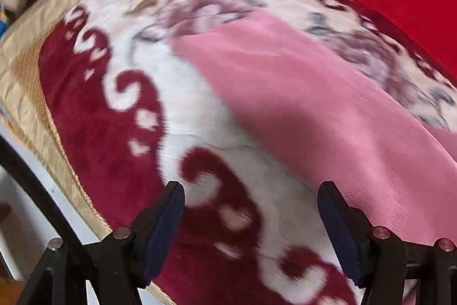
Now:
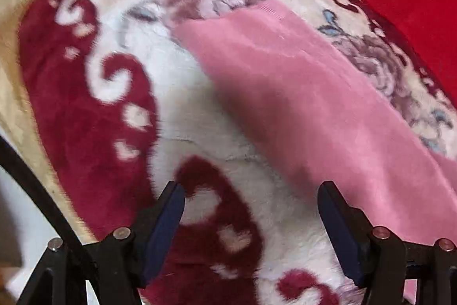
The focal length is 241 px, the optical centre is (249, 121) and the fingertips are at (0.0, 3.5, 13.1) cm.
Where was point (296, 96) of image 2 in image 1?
[285, 88]
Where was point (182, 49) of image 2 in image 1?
[183, 61]
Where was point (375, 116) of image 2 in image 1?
[367, 100]
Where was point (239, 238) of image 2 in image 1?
[241, 217]
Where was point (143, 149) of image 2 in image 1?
[153, 145]
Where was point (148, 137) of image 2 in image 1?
[157, 134]
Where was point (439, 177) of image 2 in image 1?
[443, 155]
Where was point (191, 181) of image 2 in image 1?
[195, 168]
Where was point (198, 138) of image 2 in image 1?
[199, 131]
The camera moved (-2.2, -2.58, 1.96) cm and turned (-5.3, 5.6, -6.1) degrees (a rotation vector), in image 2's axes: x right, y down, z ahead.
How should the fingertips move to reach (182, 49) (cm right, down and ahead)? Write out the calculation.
Match in image 1: (183, 61)
Lens distortion: small
Without the rotation = (183, 61) rotated by (5.3, -5.6, 6.1) degrees = (163, 26)
Disparity in y = 26 − 49 = -23 px
Pixels from centre = 26 − 121 = -95 px
Depth = (focal length × move down − pixels from centre × move ahead) / disparity = (241 × (-2.58) − (-95) × 1.96) / (-23) = (-621.78 − (-186.2)) / (-23) = -435.58 / (-23) = 18.9 cm
Right of the camera ≈ -5.6 cm
Down from the camera ≈ -6.0 cm
From the fingertips = (right, down, depth) − fingertips = (-5.6, -6.0, 18.9) − (0.0, 3.5, 13.1) = (-5.6, -9.5, 5.8) cm
Would the fingertips close on that exact spot? no
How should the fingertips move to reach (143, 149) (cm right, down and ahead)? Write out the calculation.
Match in image 1: (153, 145)
Lens distortion: small
Without the rotation = (153, 145) rotated by (5.3, -5.6, 6.1) degrees = (124, 111)
Disparity in y = 111 − 149 = -38 px
Pixels from centre = 111 − 121 = -10 px
Depth = (focal length × move down − pixels from centre × move ahead) / disparity = (241 × (-2.58) − (-10) × 1.96) / (-38) = (-621.78 − (-19.6)) / (-38) = -602.18 / (-38) = 15.8 cm
Right of the camera ≈ -7.5 cm
Down from the camera ≈ 2.0 cm
From the fingertips = (right, down, depth) − fingertips = (-7.5, 2.0, 15.8) − (0.0, 3.5, 13.1) = (-7.5, -1.5, 2.7) cm
Would the fingertips close on that exact spot? no
